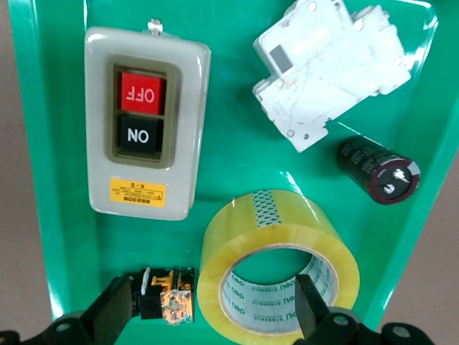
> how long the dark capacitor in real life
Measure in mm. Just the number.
54
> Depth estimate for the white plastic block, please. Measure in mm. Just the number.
147
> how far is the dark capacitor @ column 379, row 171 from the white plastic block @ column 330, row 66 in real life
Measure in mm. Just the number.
64
